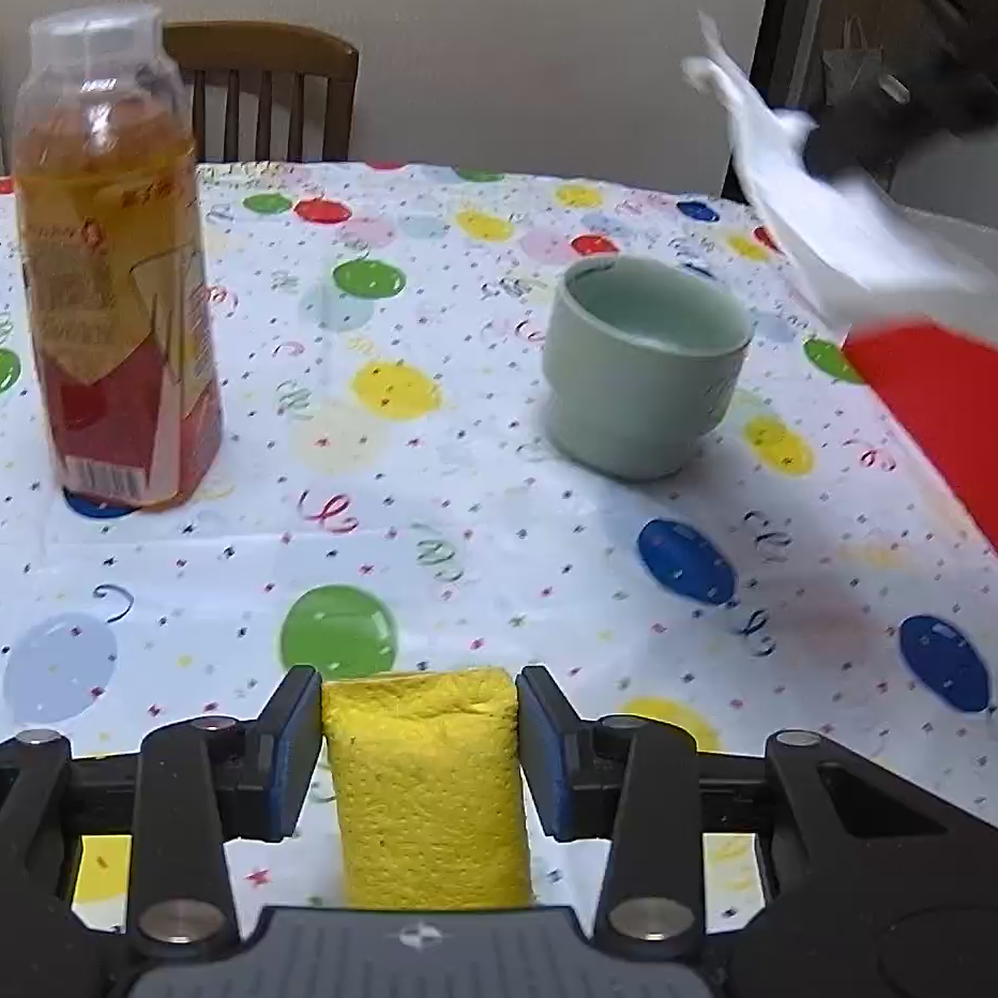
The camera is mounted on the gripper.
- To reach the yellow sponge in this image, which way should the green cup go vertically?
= down
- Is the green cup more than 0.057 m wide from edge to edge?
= yes
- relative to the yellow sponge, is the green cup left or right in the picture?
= right
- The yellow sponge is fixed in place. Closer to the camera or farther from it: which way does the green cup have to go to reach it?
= closer
